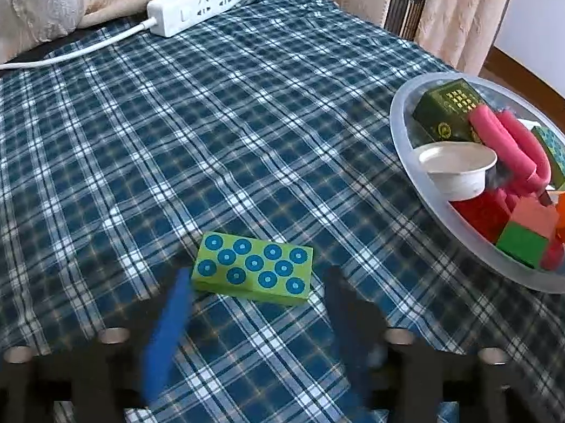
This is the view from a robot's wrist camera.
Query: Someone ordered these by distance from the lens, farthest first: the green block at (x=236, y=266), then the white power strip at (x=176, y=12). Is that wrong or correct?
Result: wrong
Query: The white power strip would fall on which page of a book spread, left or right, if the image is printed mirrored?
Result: right
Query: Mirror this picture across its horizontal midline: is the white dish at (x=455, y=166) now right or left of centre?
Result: right
